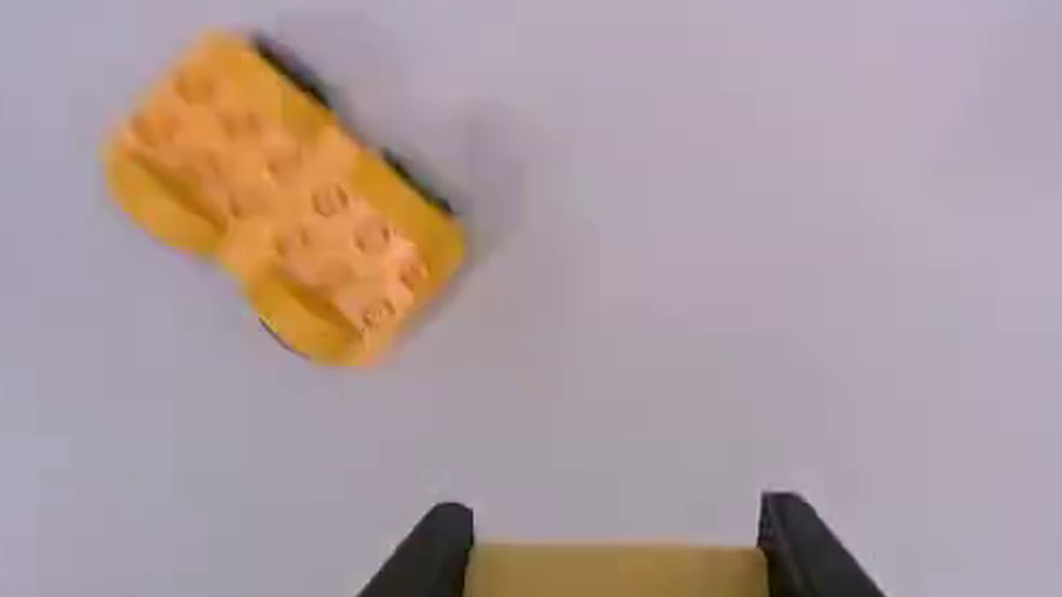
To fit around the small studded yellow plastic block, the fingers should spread 5.1cm.
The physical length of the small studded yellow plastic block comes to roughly 9.3cm.
